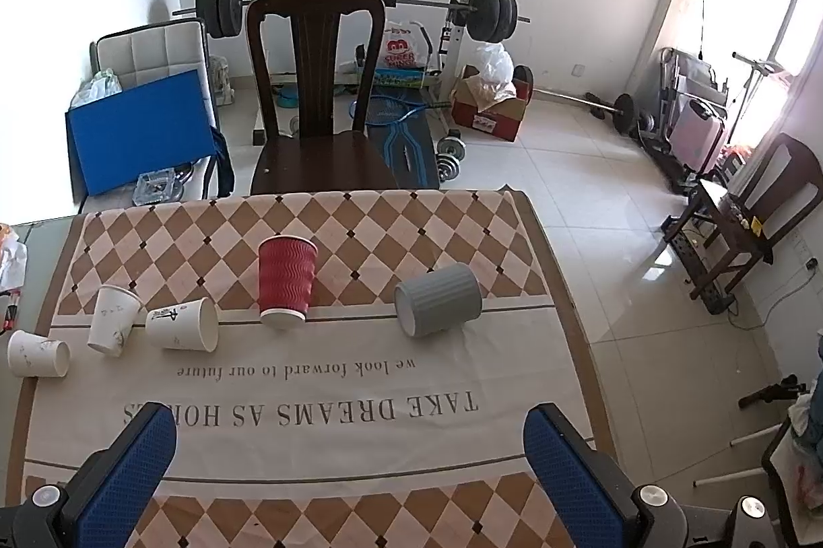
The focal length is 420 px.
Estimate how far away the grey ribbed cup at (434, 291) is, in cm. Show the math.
Physical span ≈ 8.0 cm
Endpoints: (428, 272), (447, 328)
Span in pixels = √((447 − 428)² + (328 − 272)²) = 59 px
Depth = focal length × physical span ÷ span in pixels = 420 × 8.0 ÷ 59 = 56.9 cm
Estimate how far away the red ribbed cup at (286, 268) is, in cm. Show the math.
Physical span ≈ 12.8 cm
Endpoints: (282, 328), (289, 236)
Span in pixels = √((289 − 282)² + (328 − 236)²) = 92 px
Depth = focal length × physical span ÷ span in pixels = 420 × 12.8 ÷ 92 = 58.4 cm
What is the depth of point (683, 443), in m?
1.151
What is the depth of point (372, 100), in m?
1.904
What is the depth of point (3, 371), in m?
0.514
